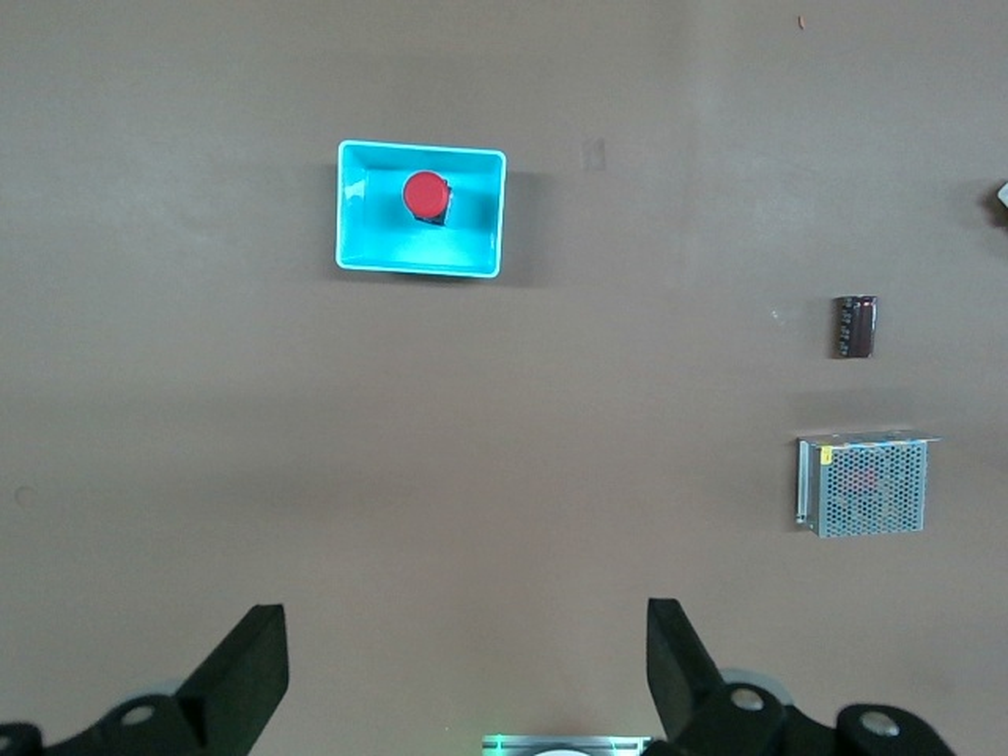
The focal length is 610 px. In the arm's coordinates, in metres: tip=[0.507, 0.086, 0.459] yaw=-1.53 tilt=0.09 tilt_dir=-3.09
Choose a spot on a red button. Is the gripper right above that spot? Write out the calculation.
Red button: at (426, 192)
Spot straight below the gripper: (498, 365)
Gap right in the image ≈ -0.057 m
Gap up in the image ≈ 0.159 m
Image right, in the arm's axes = (cos(yaw), sin(yaw)) = (cos(-1.53), sin(-1.53)) = (0.041, -0.999)
Image up, in the arm's axes = (-sin(yaw), cos(yaw)) = (0.999, 0.041)
Move = gap right × image right + gap up × image up = -0.057 × (0.041, -0.999) + 0.159 × (0.999, 0.041) = (0.157, 0.063) m
Goal = tip + move = (0.507, 0.086) + (0.157, 0.063) = (0.664, 0.149) m
Distance to move = √(0.157² + 0.063²) = 0.169 m
Lined up (within 0.02 m)? 0.169 ≥ 0.02, so no
